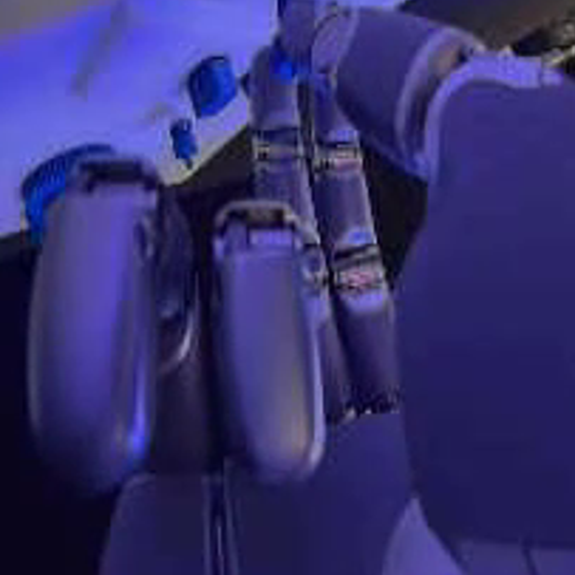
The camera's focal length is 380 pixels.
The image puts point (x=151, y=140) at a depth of 0.240 m.
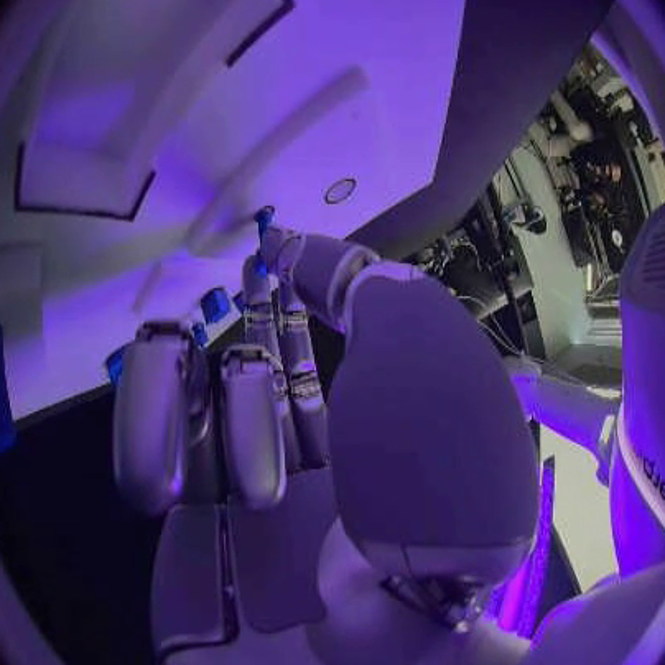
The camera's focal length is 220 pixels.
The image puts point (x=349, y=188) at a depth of 0.138 m.
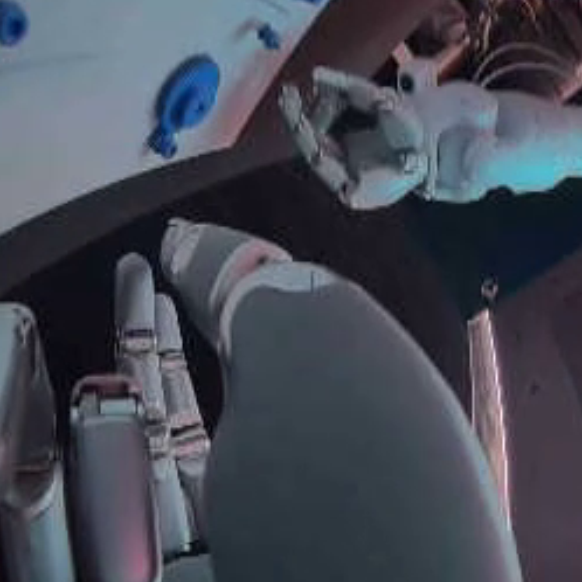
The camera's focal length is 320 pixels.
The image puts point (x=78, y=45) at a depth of 0.127 m.
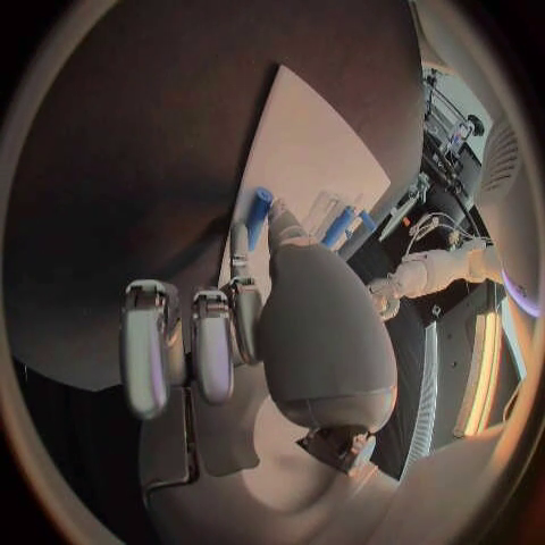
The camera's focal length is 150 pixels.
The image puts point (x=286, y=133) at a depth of 0.091 m.
